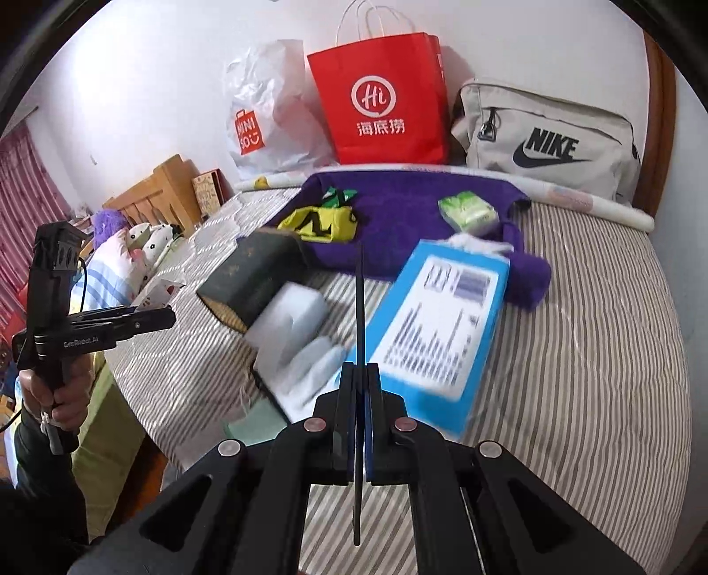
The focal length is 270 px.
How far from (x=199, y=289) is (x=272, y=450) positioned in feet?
0.88

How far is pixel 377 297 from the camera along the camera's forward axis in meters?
0.30

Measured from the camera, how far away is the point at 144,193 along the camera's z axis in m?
0.94

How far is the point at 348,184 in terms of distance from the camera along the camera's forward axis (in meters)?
0.45

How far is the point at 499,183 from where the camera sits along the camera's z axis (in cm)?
34.1

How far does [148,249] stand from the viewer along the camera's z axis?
100.9cm

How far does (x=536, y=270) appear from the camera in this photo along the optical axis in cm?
21.6

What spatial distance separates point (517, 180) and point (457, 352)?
0.34 meters

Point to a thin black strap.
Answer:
(361, 310)

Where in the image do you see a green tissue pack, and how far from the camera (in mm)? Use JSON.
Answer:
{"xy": [468, 212], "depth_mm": 309}

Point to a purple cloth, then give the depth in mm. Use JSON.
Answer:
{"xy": [406, 207], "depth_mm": 389}

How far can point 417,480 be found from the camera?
57 mm

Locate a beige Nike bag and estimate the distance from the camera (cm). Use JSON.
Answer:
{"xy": [548, 137], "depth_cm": 29.4}

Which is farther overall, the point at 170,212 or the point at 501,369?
the point at 170,212

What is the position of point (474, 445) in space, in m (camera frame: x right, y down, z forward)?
(0.089, 0.112, 0.176)

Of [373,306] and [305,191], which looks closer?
[373,306]

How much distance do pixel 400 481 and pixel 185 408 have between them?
286 mm

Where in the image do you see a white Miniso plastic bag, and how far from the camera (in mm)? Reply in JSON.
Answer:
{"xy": [270, 115], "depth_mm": 428}

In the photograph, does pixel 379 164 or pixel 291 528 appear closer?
pixel 291 528

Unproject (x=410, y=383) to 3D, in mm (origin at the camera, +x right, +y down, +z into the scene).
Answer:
(32, 52, 162)

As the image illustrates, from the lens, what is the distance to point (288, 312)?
0.26 m

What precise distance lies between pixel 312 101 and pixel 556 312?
59.0cm

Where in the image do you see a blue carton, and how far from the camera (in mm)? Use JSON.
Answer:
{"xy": [439, 327], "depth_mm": 184}
